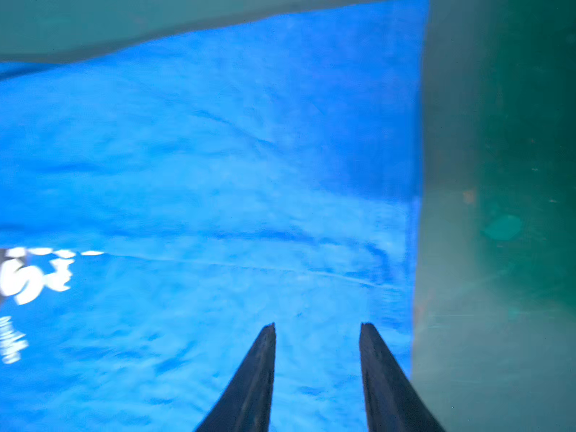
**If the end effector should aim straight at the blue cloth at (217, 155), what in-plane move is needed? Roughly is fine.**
To center the blue cloth at (217, 155) on the tool axis, the gripper moves 6 cm to the left and 4 cm up.

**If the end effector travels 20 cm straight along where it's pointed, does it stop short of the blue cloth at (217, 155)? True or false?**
False.

